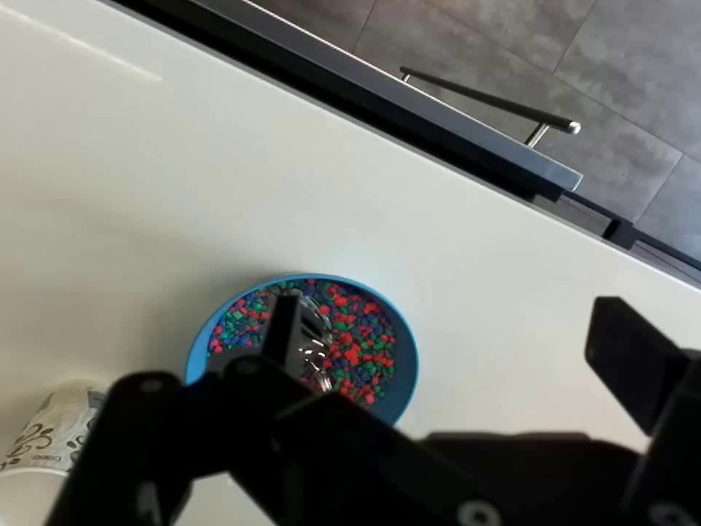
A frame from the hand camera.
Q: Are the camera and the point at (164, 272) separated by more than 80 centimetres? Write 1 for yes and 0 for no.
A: 0
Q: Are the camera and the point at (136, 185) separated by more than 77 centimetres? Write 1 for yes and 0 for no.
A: 0
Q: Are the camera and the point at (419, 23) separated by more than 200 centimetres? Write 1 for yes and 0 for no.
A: 0
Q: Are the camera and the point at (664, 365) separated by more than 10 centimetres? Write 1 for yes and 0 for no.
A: 1
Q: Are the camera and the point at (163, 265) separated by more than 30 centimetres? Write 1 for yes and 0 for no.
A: 1
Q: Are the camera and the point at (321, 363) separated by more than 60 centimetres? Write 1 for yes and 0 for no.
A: 0
